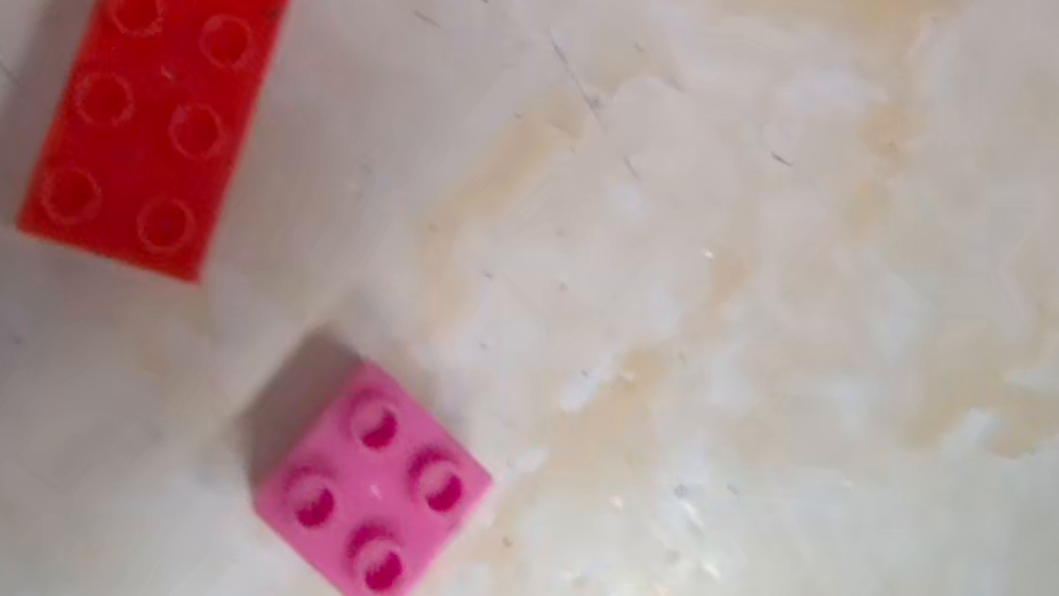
**Question:** Is the width of the small pink studded square brick at (376, 487) too great for fingers that open to 5.4 centimetres? (Y/N)
**Answer:** N

**Question:** For a robot that picked up the loose red studded oblong brick at (161, 81), which way would it carry it to reach the small pink studded square brick at (376, 487), left or right in the frame?
**Answer:** Right

**Question:** Tell me whether the loose red studded oblong brick at (161, 81) needs to go down or up in the image to reach the small pink studded square brick at (376, 487).
**Answer:** Down

